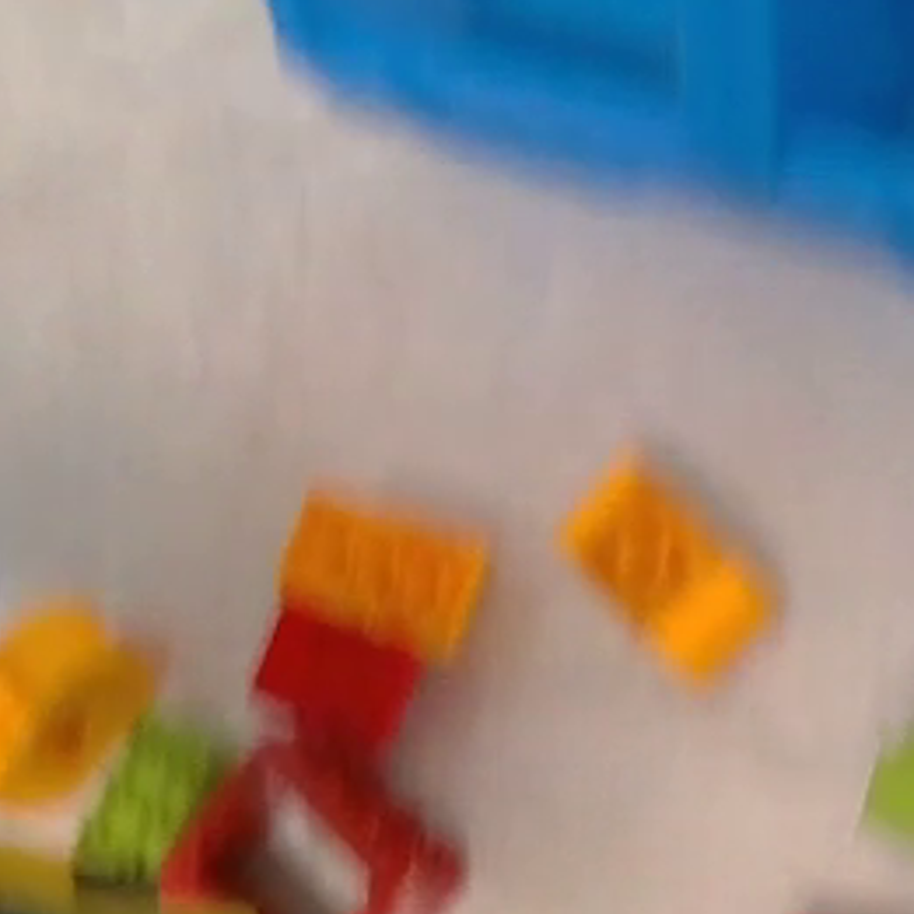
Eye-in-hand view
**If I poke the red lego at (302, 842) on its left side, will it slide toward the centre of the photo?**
yes

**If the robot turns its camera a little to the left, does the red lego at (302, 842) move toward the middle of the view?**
yes

